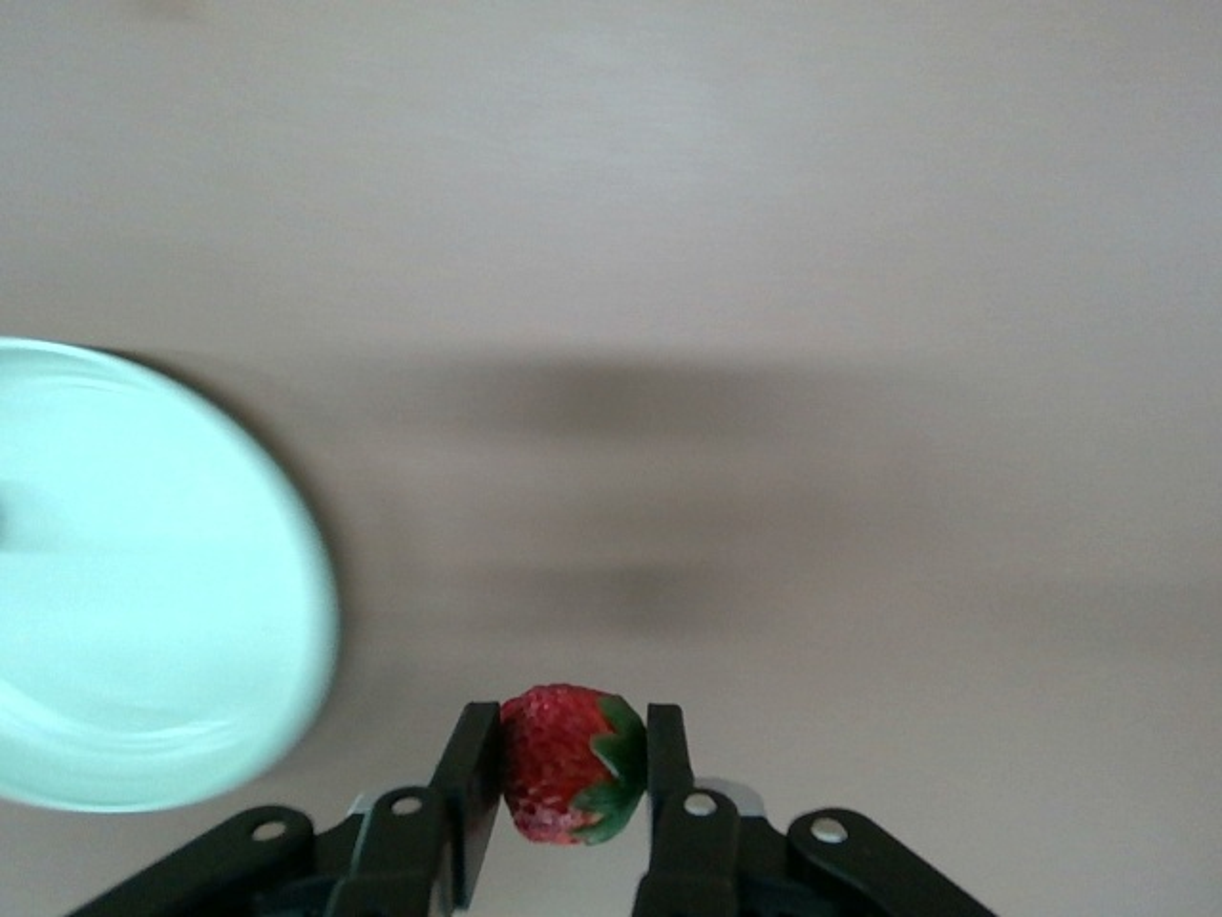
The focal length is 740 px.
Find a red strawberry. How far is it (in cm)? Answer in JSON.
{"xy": [550, 772], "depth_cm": 14.6}
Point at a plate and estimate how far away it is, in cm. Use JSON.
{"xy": [134, 574], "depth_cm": 30.4}
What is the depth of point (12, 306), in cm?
27.8
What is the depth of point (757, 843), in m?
0.115
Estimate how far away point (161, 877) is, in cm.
9.8
